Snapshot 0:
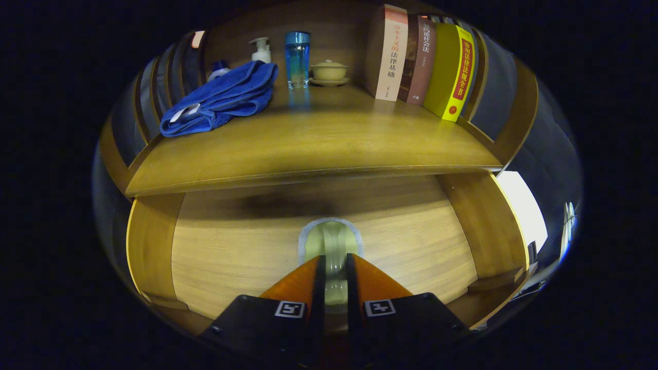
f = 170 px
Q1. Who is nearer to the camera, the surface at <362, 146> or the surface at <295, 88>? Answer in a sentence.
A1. The closer one is the surface at <362, 146>.

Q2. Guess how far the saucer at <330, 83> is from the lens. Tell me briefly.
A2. Depth: 0.280 m.

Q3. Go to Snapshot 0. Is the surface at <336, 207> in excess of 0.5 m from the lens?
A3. No.

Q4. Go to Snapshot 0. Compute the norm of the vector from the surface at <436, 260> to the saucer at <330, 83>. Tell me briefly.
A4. Roughly 0.410 m.

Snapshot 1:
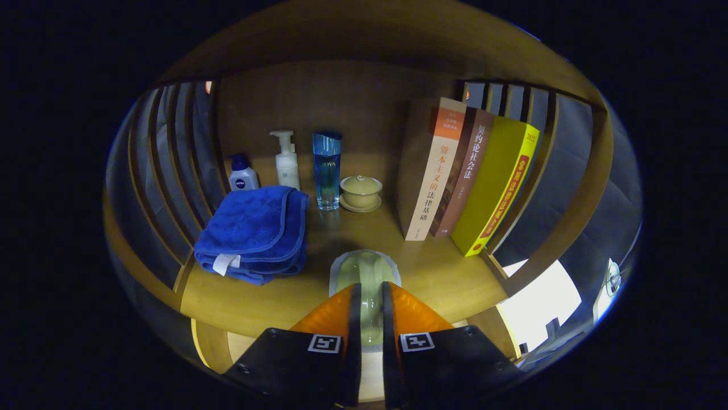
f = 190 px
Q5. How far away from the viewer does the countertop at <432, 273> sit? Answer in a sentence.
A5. I'd say 0.271 m.

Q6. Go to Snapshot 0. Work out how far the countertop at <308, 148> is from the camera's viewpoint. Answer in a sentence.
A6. It's about 0.132 m away.

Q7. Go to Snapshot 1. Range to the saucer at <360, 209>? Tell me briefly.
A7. Somewhere near 0.383 m.

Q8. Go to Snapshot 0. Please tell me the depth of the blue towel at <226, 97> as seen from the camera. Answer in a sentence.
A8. The camera is 0.144 m from the blue towel at <226, 97>.

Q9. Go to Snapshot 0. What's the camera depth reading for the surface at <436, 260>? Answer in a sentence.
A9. It's about 0.186 m away.

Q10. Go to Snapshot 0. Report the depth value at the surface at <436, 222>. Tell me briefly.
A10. Looks like 0.225 m.

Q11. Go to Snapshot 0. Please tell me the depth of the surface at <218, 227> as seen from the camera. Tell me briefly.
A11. 0.201 m or so.

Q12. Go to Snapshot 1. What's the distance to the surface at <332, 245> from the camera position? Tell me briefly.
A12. Estimated at 0.309 m.

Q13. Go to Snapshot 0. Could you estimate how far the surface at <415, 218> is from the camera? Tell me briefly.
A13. 0.229 m or so.

